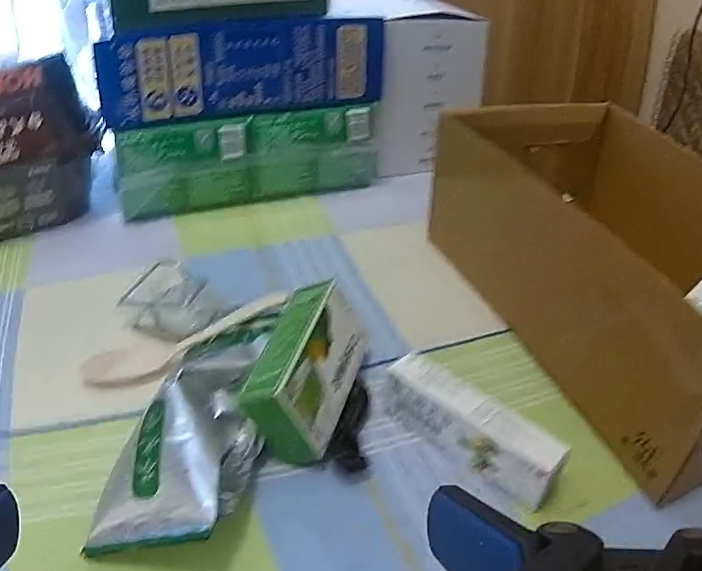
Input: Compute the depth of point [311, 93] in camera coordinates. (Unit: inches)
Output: 23.5 in
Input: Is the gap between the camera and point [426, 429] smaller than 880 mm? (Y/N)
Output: Y
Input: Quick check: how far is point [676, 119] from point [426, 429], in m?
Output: 0.846 m
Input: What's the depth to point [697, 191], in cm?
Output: 51.6 cm
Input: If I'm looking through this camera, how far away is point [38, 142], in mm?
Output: 513 mm
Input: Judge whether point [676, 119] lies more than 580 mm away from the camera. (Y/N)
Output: Y
